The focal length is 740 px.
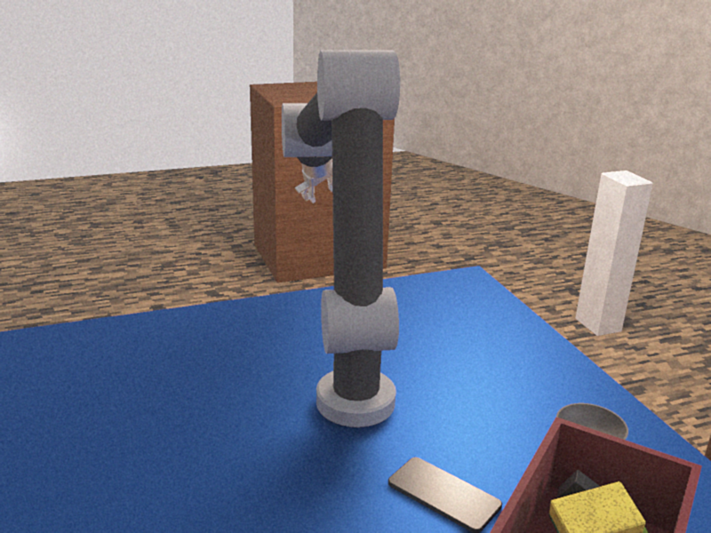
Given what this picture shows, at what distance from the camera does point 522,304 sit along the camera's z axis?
166.3 centimetres

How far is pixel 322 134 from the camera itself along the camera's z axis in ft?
4.415

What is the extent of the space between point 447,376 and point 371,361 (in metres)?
0.227

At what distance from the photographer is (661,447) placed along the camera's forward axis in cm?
122.2

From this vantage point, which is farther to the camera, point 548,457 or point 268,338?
point 268,338

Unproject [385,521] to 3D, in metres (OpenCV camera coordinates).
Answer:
(0.042, 0.361, 1.055)

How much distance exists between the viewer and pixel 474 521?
1049mm

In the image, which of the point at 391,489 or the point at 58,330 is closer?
the point at 391,489

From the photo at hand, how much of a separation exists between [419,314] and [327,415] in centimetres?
42.6

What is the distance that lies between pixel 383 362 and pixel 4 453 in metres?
0.667

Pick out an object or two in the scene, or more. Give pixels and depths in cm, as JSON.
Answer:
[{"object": "phone", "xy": [445, 494], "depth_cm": 109.5}]

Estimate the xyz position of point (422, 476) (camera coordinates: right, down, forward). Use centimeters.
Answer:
(10.2, 31.9, 112.9)

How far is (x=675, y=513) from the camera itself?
1034 millimetres

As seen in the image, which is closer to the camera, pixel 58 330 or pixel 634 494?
pixel 634 494

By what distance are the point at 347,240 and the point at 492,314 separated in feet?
1.855

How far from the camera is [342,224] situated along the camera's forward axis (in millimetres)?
1168

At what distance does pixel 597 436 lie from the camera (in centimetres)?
105.4

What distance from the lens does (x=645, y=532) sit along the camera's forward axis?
0.945 m
